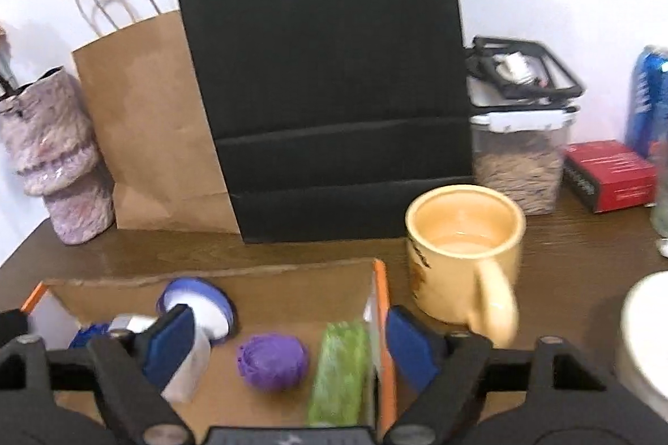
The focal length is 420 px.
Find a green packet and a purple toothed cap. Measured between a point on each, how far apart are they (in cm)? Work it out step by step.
Green packet: at (339, 374), depth ≈ 27.3 cm
Purple toothed cap: at (272, 361), depth ≈ 30.2 cm
Difference in the image plane ≈ 4.7 cm
Depth difference = 30.2 - 27.3 = 2.9 cm
Distance = √(difference in the image plane² + depth difference²) = √(4.7² + 2.9²) = 5.5 cm
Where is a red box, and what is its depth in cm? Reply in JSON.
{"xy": [611, 176], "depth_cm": 35.7}
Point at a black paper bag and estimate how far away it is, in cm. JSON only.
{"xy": [330, 77], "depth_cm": 35.8}
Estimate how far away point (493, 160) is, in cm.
37.4
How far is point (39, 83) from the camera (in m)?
0.448
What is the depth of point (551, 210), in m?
0.394
